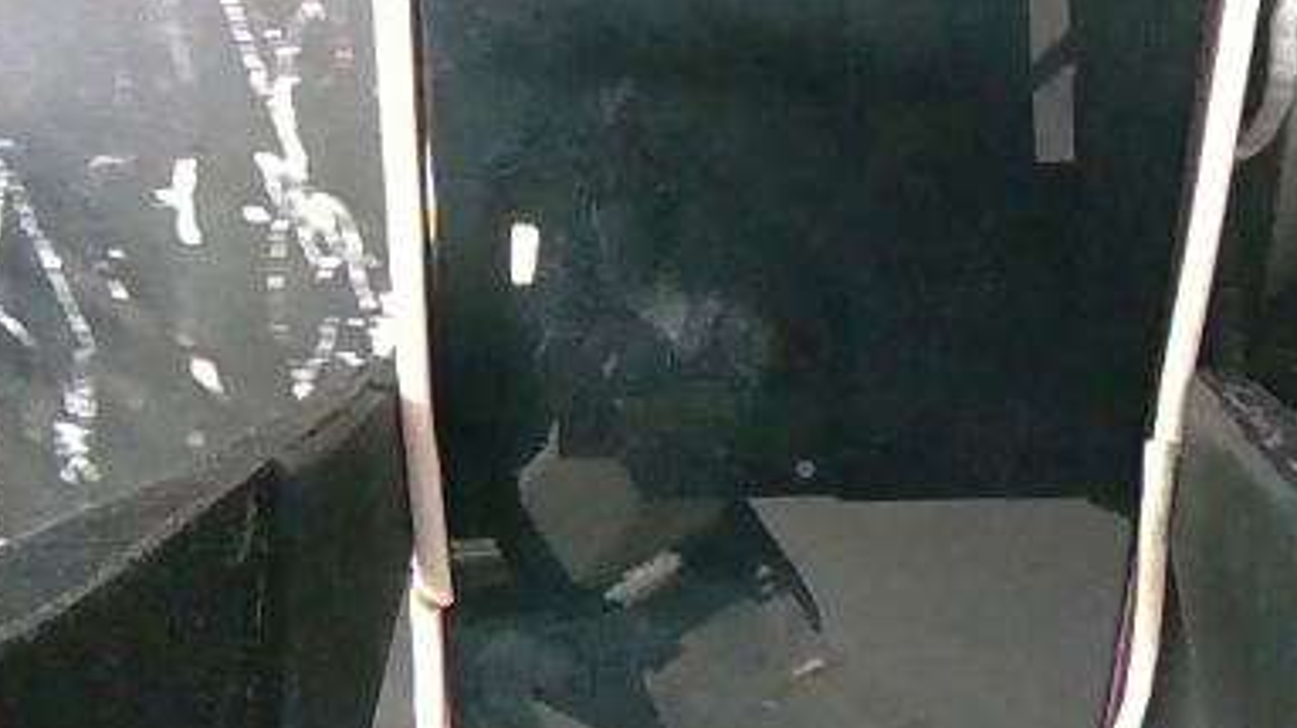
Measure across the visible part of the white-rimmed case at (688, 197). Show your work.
Actual span ≈ 7.4 cm
Edges: (385, 187), (1228, 216)
Apparent span = √((1228 - 385)² + (216 - 187)²) = 843 px
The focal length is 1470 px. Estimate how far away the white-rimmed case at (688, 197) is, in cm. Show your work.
Distance = focal length × actual span / apparent span = 1470 × 7.4 / 843 = 12.9 cm
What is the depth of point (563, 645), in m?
0.14
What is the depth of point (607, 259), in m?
0.13
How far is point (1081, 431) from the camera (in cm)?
13.6
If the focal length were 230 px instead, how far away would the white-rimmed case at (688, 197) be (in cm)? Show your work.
Distance = focal length × actual span / apparent span = 230 × 7.4 / 843 = 2.0 cm
